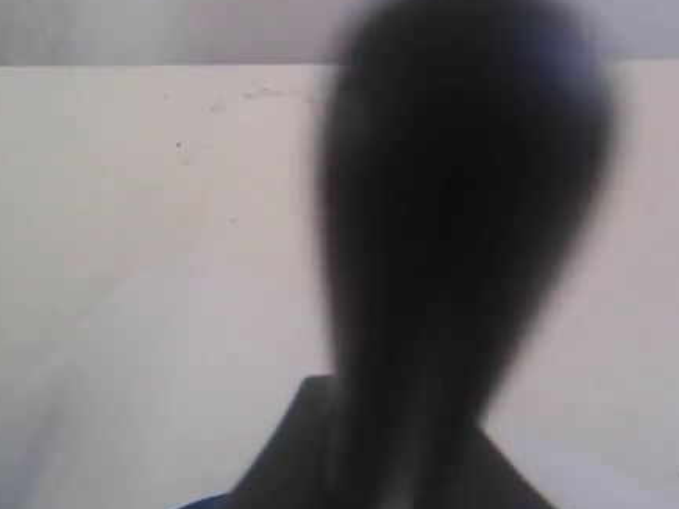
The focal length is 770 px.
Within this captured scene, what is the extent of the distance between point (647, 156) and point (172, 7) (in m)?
0.367

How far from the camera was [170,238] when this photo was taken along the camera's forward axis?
41.2cm

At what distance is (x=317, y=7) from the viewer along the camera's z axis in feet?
1.820

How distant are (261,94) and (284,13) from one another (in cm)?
11.8

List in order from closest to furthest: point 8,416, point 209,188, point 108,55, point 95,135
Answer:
1. point 8,416
2. point 209,188
3. point 95,135
4. point 108,55

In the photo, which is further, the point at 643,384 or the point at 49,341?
the point at 49,341

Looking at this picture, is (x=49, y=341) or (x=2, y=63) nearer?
(x=49, y=341)

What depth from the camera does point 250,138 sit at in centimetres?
45.3

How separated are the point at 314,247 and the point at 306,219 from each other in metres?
0.021

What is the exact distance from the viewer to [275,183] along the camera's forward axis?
1.398 feet

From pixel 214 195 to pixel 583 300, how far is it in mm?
203

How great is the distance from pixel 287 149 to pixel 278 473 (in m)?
0.363

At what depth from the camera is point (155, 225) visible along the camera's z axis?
42.0 cm

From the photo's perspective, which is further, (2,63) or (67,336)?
(2,63)

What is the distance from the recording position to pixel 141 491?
32.6 centimetres

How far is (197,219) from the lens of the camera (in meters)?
0.418

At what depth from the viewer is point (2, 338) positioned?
0.386 metres

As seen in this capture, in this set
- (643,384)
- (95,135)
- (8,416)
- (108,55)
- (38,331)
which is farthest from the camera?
(108,55)

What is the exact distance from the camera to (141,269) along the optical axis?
401 mm

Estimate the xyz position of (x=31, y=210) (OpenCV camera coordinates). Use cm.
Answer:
(-17.3, -2.5, 44.0)

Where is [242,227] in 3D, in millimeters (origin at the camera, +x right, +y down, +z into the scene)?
(-51, -15, 410)

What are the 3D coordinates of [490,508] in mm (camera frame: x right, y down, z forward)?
(16, 26, 80)

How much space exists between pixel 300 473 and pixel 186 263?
0.319 m
